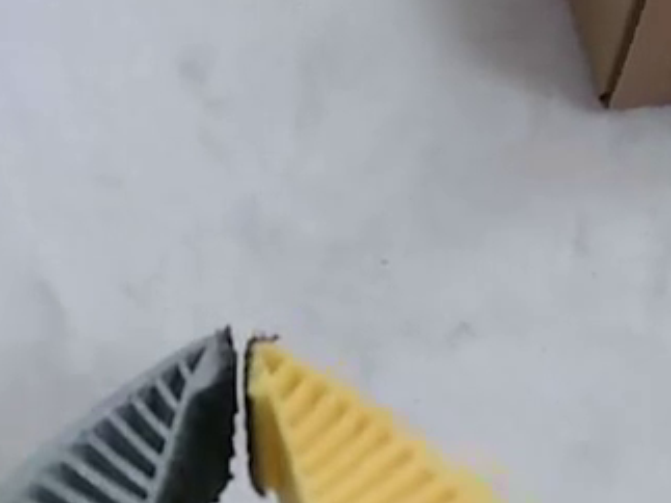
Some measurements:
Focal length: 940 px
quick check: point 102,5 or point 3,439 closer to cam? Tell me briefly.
Point 3,439, I think.
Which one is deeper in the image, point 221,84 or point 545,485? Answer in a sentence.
Point 221,84, it's more distant.
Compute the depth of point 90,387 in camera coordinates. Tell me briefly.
20.9cm.
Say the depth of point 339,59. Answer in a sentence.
It's roughly 24.5cm from the lens.
